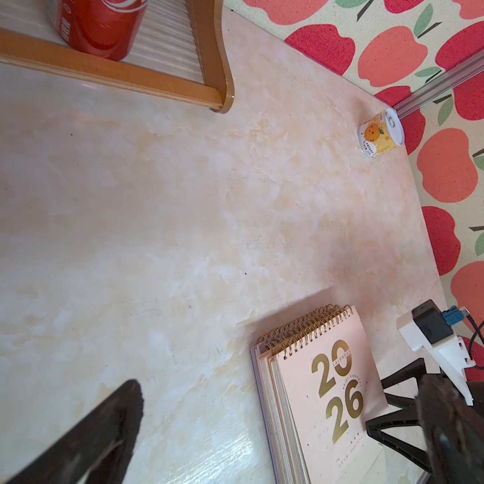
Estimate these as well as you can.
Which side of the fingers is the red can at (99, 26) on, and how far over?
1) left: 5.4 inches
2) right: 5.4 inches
1
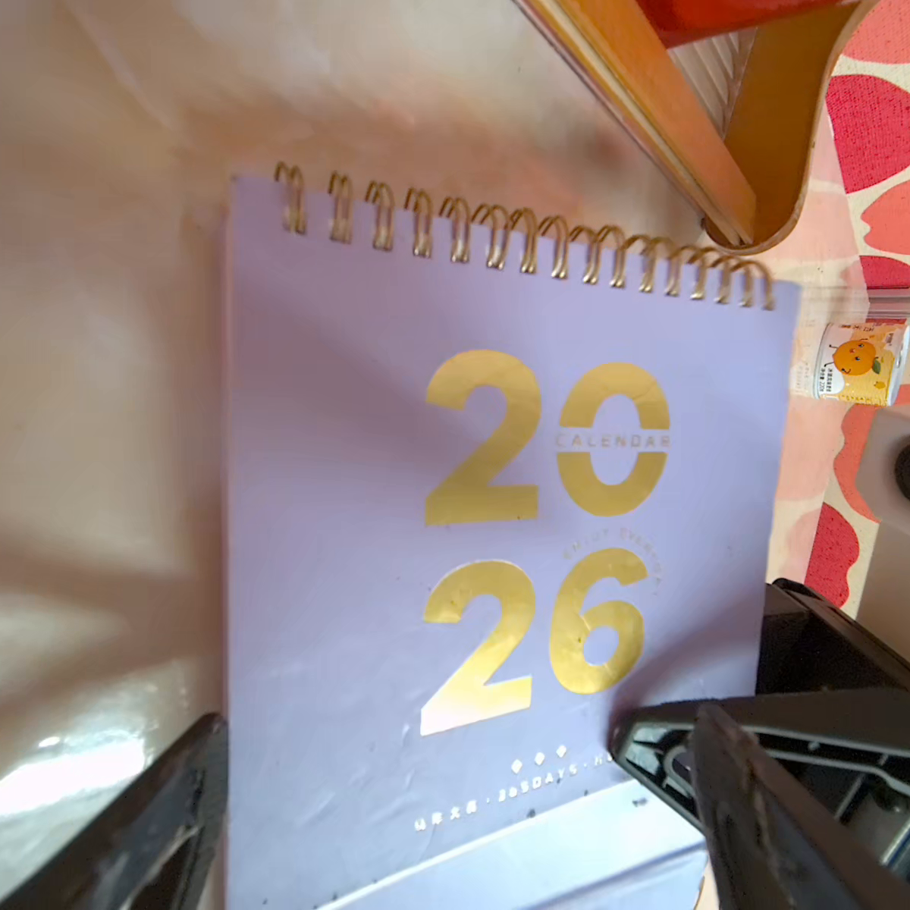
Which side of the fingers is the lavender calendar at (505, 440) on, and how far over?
Right: 0.4 inches.
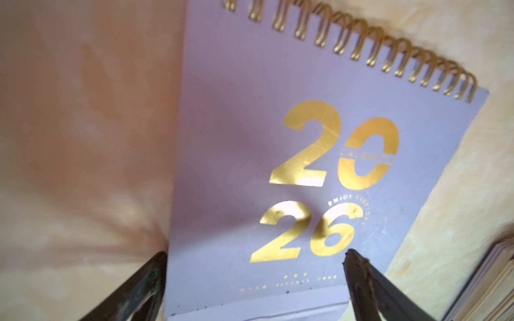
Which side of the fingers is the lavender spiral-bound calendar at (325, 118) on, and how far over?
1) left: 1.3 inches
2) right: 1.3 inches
2
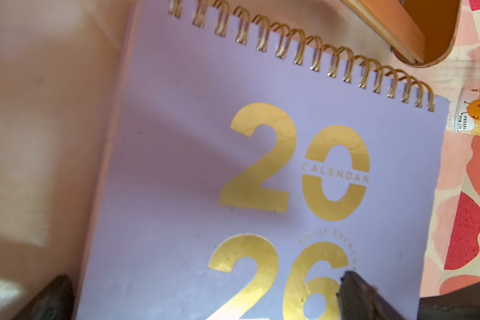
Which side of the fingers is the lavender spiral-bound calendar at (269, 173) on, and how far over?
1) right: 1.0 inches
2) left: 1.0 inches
1
